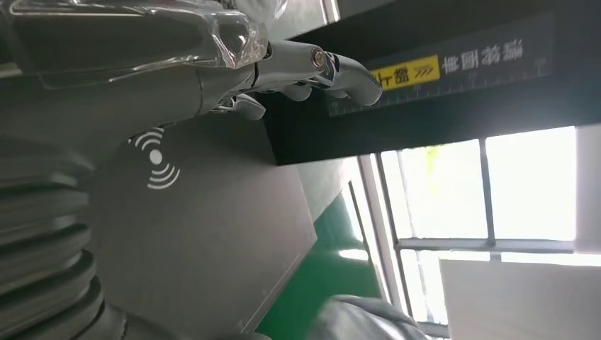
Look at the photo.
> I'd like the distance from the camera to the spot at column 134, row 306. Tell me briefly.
Approximately 21.3 cm.
